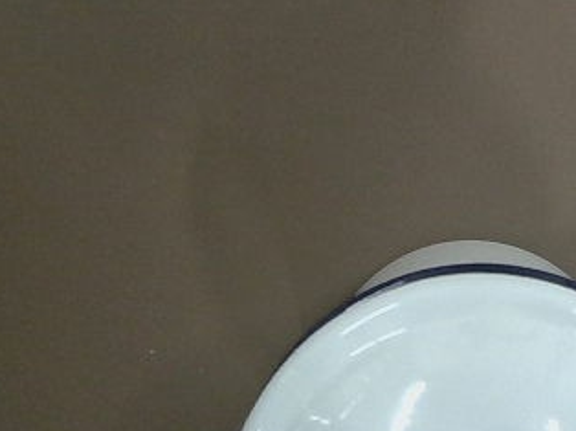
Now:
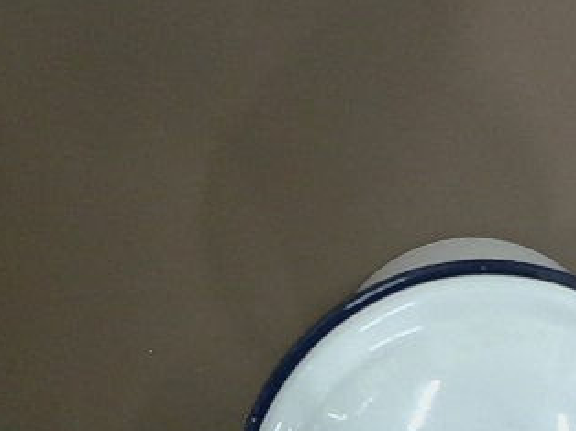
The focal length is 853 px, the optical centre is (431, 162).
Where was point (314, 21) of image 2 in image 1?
[315, 24]
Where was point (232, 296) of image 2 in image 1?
[231, 297]
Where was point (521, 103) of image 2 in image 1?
[520, 107]
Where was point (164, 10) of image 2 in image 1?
[165, 12]
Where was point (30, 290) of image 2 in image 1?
[30, 291]
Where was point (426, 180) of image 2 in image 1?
[425, 183]
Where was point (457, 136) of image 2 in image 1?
[456, 140]
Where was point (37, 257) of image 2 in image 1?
[37, 258]
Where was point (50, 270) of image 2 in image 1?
[50, 271]
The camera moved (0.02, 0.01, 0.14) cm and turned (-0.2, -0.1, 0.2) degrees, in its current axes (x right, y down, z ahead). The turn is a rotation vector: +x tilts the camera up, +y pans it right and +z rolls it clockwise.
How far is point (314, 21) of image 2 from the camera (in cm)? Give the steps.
Match in image 1: (315, 24)
Lens distortion: small
Without the rotation = (315, 24) rotated by (0.2, 0.1, -0.2) degrees = (316, 21)
Shift in x = 316 − 314 = 2 px, too small to triangulate
Depth ≈ 28.0 cm
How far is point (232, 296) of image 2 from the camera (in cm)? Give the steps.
Match in image 1: (231, 297)
Lens distortion: small
Without the rotation = (231, 297) rotated by (0.2, 0.1, -0.2) degrees = (233, 295)
Shift in x = 233 − 232 = 1 px, too small to triangulate
Depth ≈ 28.4 cm
